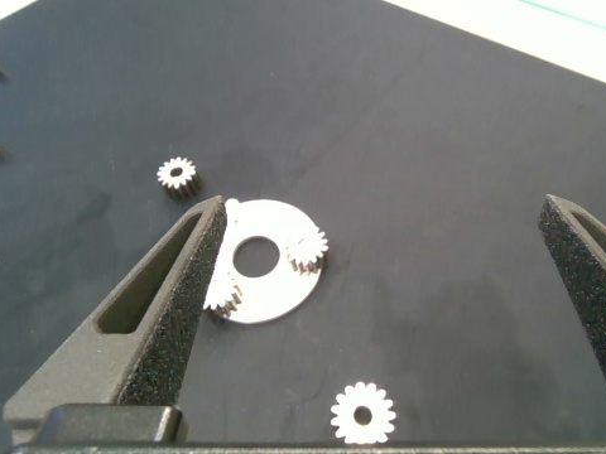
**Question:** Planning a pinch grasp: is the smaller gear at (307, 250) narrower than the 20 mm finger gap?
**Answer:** Nope.

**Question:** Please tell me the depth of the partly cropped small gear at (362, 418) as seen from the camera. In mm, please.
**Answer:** 343 mm.

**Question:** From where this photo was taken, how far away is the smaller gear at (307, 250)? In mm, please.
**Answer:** 406 mm.

